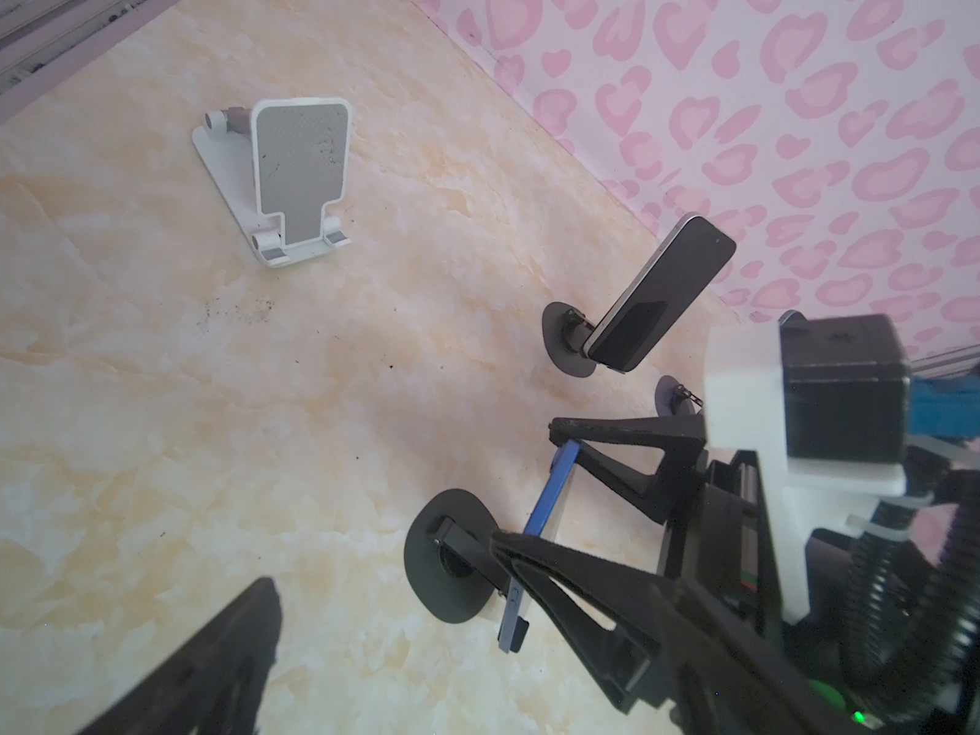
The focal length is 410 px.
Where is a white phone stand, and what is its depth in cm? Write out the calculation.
Location: (271, 149)
Opposite edges: (266, 100), (298, 261)
Size in the image = √((298 - 266)² + (261 - 100)²) = 164 px
Actual size ≈ 10.5 cm
Depth = focal length × actual size / size in the image = 410 × 10.5 / 164 = 26.2 cm
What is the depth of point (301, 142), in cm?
25.2
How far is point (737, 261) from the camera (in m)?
0.694
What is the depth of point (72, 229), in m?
0.243
